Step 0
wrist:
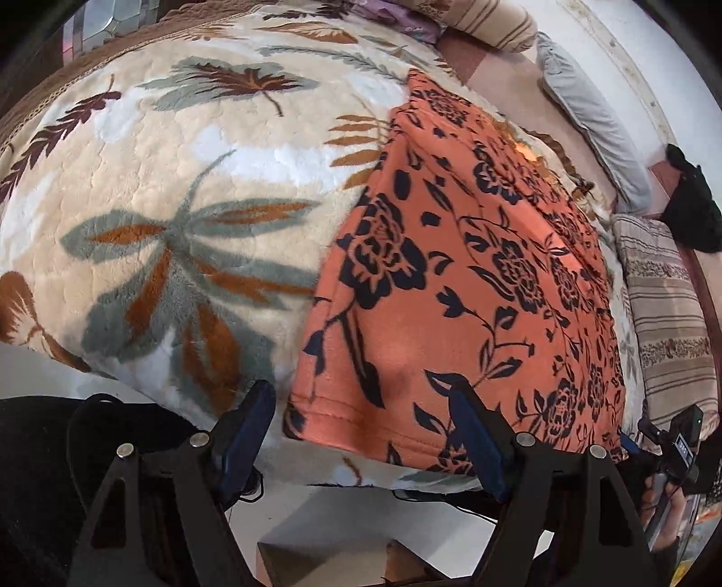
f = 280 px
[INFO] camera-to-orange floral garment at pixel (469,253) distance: 18.9 centimetres
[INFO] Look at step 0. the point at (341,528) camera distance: 48.7 centimetres
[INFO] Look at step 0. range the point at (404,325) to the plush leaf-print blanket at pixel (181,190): 14.5 centimetres
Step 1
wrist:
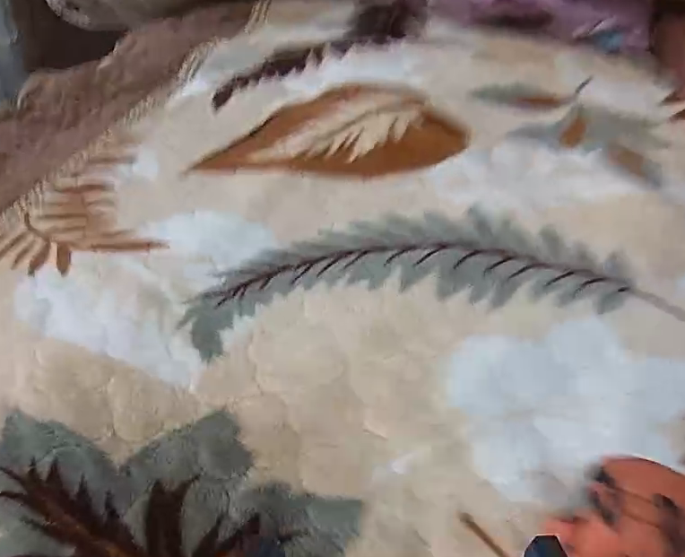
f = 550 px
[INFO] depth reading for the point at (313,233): 28.3 centimetres
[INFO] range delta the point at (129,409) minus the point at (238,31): -26.8 centimetres
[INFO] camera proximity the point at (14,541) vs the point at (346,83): The point at (14,541)
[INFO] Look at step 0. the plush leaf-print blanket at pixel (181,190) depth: 11.8 centimetres
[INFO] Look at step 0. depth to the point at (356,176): 16.9 centimetres
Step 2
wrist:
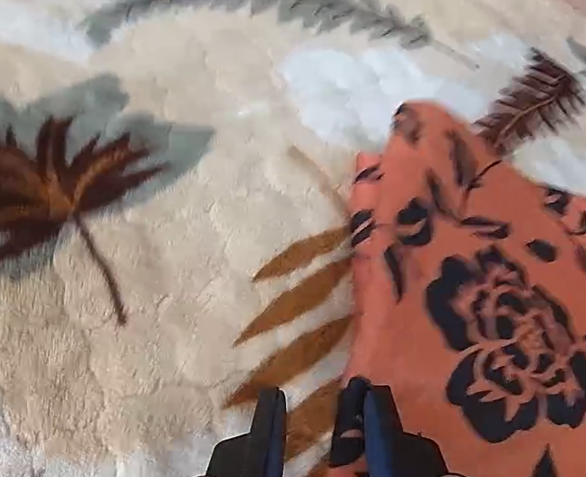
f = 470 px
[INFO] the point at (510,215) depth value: 19.0 centimetres
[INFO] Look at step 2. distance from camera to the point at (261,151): 19.9 centimetres
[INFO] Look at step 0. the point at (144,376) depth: 10.2 centimetres
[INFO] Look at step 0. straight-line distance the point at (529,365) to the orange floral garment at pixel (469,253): 9.8 centimetres
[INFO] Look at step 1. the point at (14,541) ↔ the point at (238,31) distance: 44.7 centimetres
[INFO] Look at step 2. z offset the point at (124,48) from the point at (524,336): 6.3 centimetres
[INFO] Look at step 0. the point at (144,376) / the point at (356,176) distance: 17.3 centimetres
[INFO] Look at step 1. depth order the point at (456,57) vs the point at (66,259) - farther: The point at (456,57)
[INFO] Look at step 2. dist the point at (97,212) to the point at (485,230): 15.2 centimetres
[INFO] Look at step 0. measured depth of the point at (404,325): 14.7 centimetres
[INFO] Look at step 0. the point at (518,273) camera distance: 21.3 centimetres
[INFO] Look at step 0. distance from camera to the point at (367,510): 52.2 centimetres
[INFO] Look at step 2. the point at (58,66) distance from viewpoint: 20.0 centimetres
